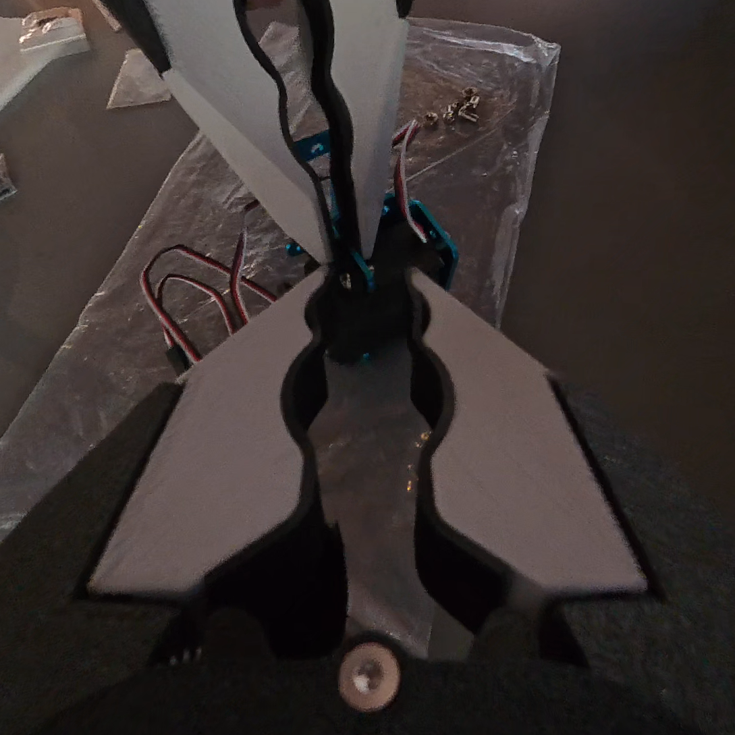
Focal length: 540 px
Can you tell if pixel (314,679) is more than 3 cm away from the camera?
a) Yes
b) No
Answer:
a) Yes
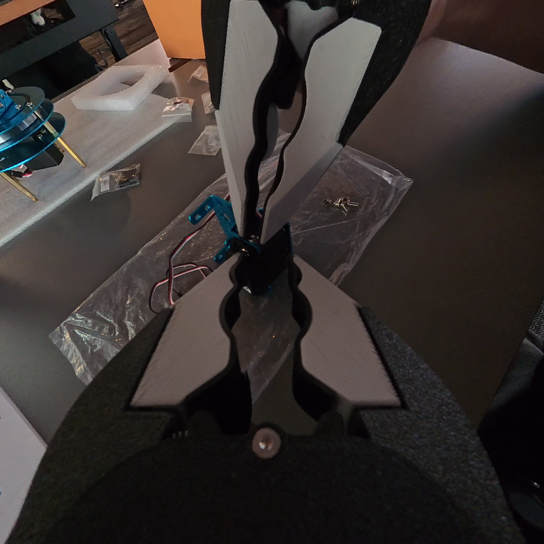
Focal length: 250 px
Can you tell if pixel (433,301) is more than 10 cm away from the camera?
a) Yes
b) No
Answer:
a) Yes
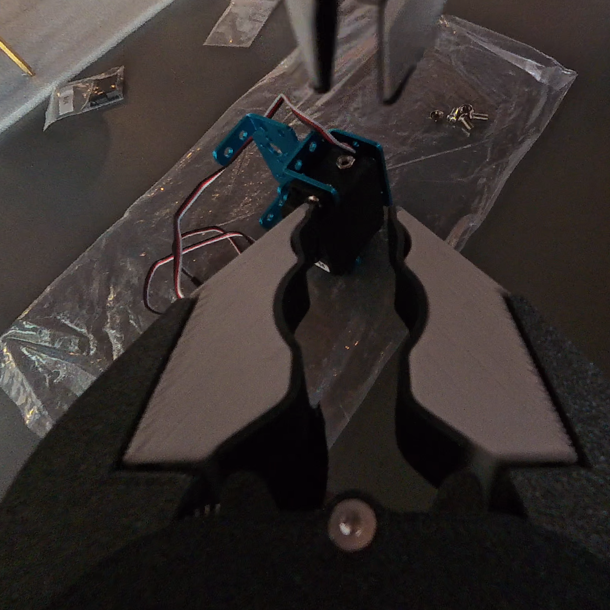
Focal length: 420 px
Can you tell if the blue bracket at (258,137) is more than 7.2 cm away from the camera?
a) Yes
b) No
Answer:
a) Yes
